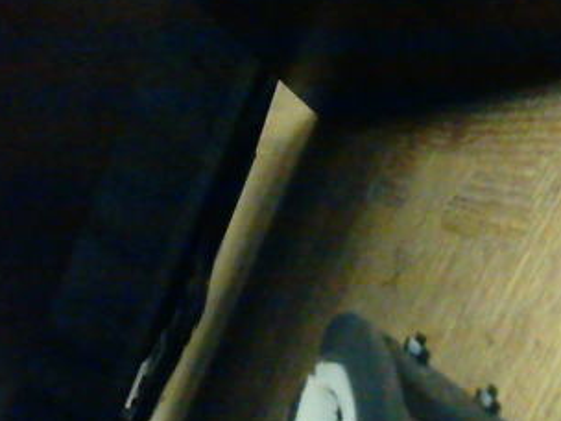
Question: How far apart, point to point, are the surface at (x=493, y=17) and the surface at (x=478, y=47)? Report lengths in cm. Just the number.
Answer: 1.3

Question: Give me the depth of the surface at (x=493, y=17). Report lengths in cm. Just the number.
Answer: 11.4

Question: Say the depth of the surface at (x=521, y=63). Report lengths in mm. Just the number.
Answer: 122

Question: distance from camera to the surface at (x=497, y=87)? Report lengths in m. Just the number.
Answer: 0.135

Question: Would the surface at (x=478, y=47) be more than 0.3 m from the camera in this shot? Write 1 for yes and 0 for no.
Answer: 0

